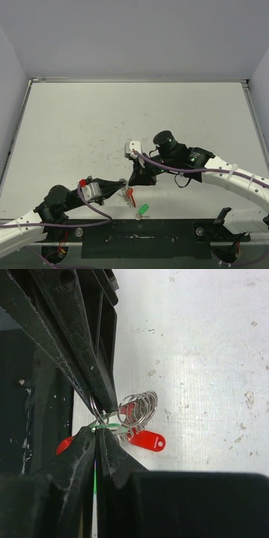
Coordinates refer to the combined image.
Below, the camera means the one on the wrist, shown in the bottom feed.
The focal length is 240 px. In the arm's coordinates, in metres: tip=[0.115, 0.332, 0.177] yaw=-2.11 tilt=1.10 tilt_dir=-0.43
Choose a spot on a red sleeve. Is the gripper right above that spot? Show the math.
Red sleeve: at (147, 440)
Going straight down, the gripper lands at: (125, 445)
Error right in the picture ≈ 0.029 m
Error up in the picture ≈ 0.006 m
Picture right, in the arm's axes = (cos(yaw), sin(yaw)) = (cos(-2.11), sin(-2.11)) = (-0.513, -0.858)
Picture up, in the arm's axes = (-sin(yaw), cos(yaw)) = (0.858, -0.513)
Move = error right × picture right + error up × picture up = 0.029 × (-0.513, -0.858) + 0.006 × (0.858, -0.513) = (-0.010, -0.028) m
Target = tip + move = (0.115, 0.332) + (-0.010, -0.028) = (0.105, 0.304) m
Length of the move = √((-0.010)² + (-0.028)²) = 0.030 m
Lined up (within 0.02 m)? 0.030 ≥ 0.02, so no
